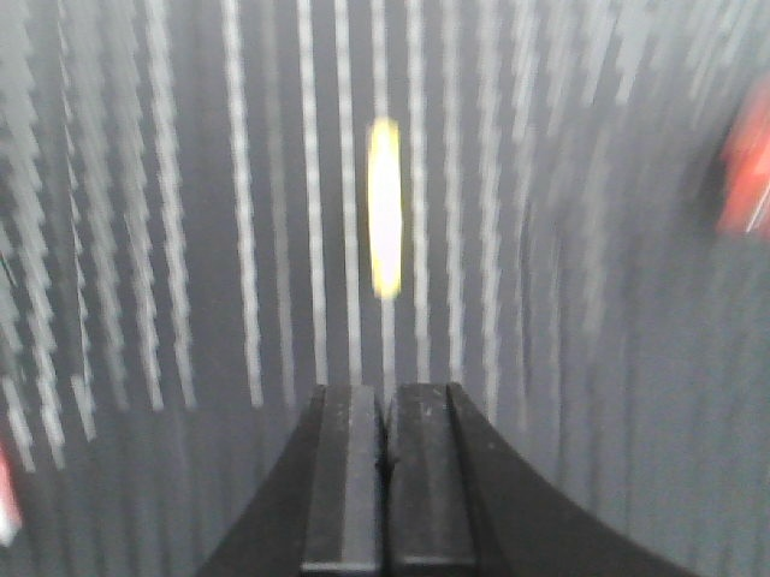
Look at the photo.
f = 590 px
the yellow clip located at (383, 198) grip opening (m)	0.014
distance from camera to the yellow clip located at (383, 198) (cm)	24.4
